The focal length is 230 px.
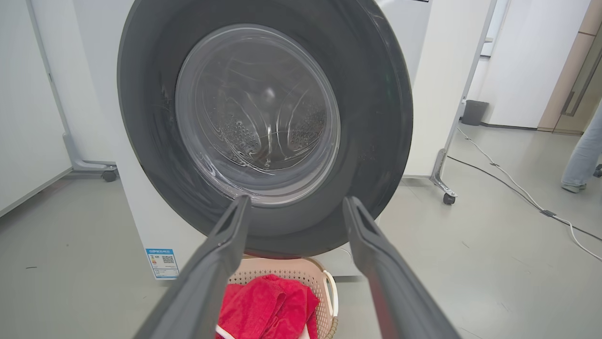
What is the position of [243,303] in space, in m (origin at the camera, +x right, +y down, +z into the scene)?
(-0.114, 0.266, 0.464)

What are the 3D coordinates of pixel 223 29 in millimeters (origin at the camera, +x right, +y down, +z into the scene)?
(-124, -222, 363)

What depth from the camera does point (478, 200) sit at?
1170 mm

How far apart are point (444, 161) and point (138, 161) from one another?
4.198 feet

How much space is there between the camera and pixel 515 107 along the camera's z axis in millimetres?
2770

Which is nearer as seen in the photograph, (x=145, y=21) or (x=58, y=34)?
(x=145, y=21)

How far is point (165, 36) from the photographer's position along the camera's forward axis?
0.354 meters

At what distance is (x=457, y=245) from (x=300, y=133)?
761 mm

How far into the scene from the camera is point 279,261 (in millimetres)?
552

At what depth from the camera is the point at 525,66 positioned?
2.560m

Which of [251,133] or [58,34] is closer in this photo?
[251,133]

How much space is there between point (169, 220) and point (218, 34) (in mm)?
403

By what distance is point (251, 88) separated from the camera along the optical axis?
17.58 inches

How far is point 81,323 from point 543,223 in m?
1.661

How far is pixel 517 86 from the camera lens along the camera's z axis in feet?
8.762

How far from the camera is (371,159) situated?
1.057 ft

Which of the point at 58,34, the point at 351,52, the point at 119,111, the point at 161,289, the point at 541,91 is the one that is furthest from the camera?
the point at 541,91

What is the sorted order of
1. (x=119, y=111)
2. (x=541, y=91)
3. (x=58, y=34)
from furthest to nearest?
(x=541, y=91), (x=58, y=34), (x=119, y=111)

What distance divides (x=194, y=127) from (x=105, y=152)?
0.892m

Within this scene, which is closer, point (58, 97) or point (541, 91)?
point (58, 97)

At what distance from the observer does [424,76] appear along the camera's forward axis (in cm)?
97.7

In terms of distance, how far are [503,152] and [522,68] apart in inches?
58.30

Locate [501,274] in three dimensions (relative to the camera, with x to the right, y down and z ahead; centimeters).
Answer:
(63.7, 33.4, 72.3)
